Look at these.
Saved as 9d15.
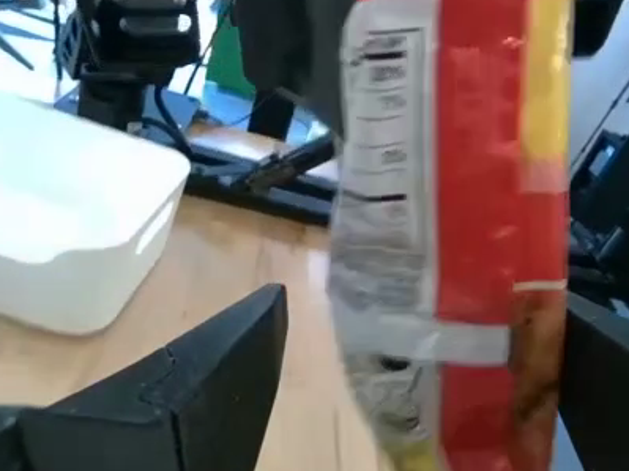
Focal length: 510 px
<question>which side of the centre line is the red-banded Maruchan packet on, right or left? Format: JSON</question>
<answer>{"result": "right"}</answer>
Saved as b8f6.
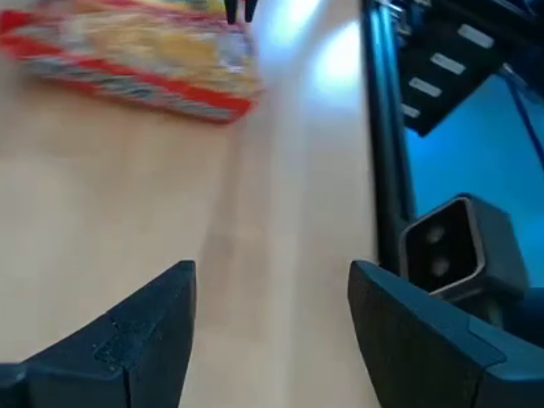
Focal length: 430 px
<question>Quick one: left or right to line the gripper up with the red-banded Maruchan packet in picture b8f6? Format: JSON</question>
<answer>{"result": "left"}</answer>
